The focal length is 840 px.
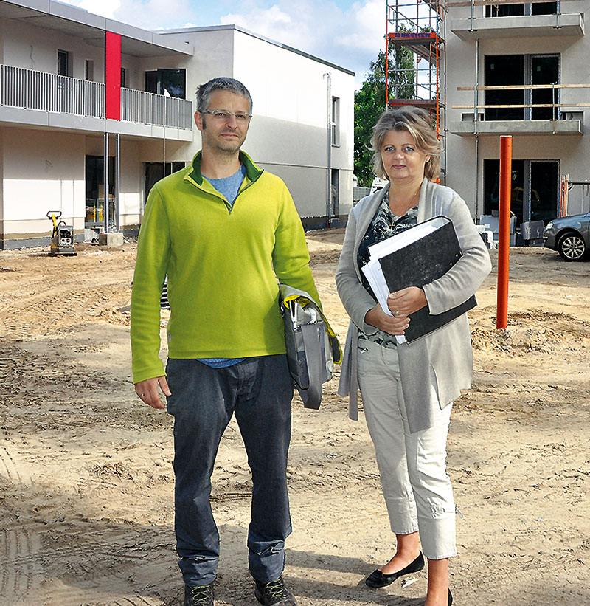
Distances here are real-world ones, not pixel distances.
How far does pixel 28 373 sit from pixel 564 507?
235 inches

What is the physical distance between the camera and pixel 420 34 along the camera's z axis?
27141 millimetres

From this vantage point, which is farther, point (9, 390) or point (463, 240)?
point (9, 390)

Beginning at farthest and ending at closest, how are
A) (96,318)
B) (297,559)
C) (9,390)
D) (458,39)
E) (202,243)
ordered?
(458,39) → (96,318) → (9,390) → (297,559) → (202,243)

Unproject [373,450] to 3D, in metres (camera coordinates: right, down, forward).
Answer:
(0.57, 1.07, 6.10)

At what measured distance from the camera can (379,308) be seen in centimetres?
354

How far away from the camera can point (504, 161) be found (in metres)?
10.3

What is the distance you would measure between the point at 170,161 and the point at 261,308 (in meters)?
27.5

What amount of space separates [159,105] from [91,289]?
1478 cm

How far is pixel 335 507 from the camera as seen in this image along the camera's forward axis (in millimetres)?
4969

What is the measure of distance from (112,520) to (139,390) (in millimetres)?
1565

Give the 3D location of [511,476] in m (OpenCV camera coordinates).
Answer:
(1.43, 1.14, 5.55)

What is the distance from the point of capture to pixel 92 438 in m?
6.52

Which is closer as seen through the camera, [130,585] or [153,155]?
[130,585]

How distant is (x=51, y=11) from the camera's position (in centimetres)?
2298

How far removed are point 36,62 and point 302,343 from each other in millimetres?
24063

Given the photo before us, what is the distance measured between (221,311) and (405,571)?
1531 mm

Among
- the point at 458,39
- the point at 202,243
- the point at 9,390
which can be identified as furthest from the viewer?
the point at 458,39

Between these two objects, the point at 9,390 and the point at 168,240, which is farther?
the point at 9,390

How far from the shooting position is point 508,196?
33.6 ft

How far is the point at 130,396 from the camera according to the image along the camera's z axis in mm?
7879

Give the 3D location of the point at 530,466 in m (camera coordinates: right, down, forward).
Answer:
(1.62, 1.12, 5.77)

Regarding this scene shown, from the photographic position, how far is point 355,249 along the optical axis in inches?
148
